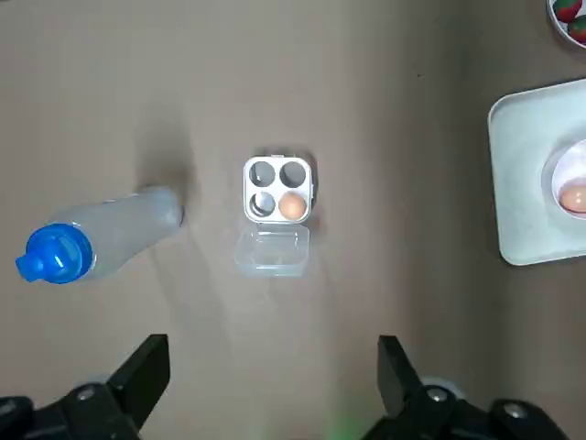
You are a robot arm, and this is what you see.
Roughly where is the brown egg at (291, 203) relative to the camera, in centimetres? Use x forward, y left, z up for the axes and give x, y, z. 53.7, 0.4, 3.2
